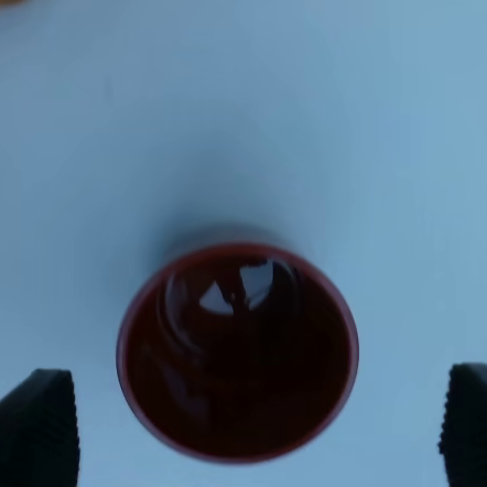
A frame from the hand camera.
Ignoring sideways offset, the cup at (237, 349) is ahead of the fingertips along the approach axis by 5.9 inches.
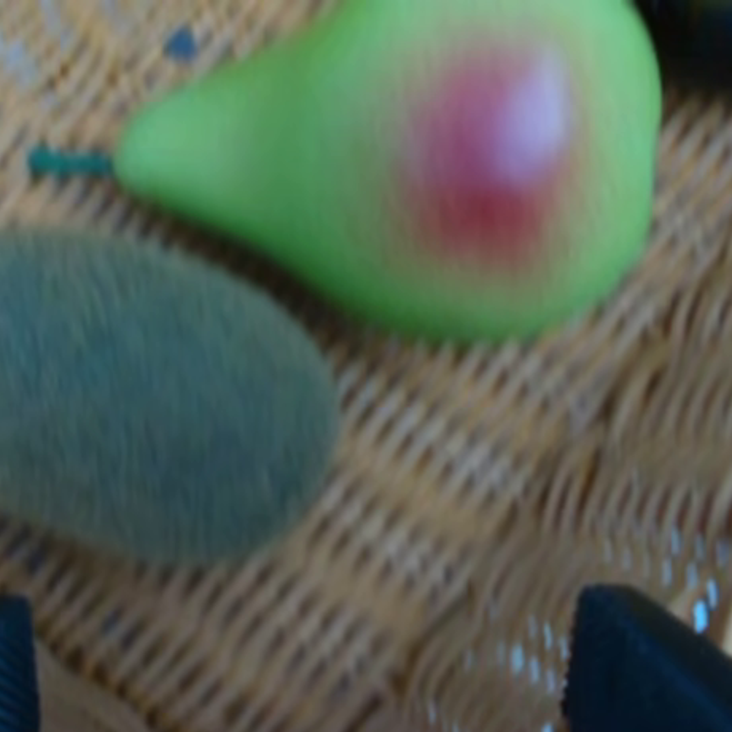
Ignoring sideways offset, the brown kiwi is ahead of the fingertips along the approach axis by 1.3 inches.
